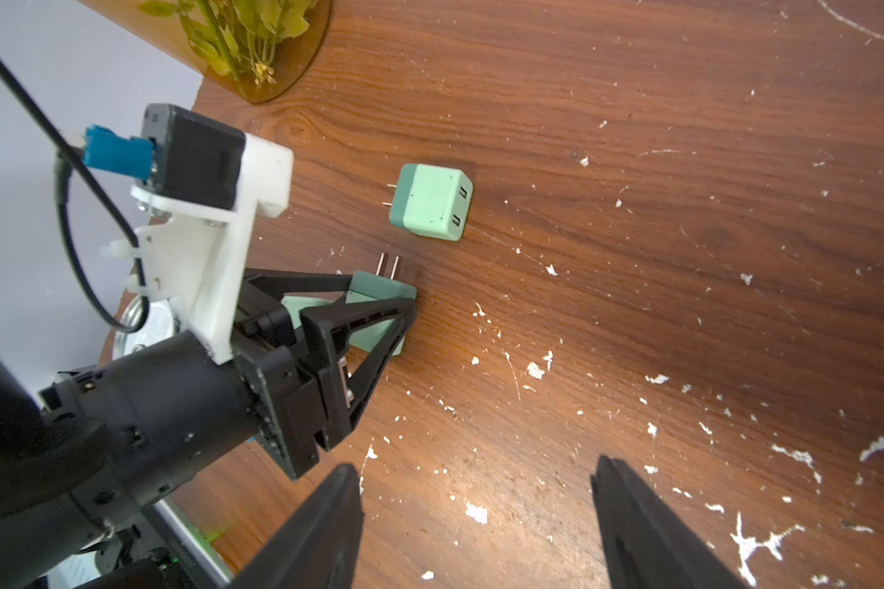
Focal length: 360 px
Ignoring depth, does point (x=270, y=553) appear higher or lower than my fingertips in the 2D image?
lower

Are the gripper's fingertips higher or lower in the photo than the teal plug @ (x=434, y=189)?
lower

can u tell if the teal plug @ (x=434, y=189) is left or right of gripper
left

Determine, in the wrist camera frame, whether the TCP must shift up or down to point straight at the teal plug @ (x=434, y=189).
up

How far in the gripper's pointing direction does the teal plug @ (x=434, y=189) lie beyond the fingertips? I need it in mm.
around 184 mm

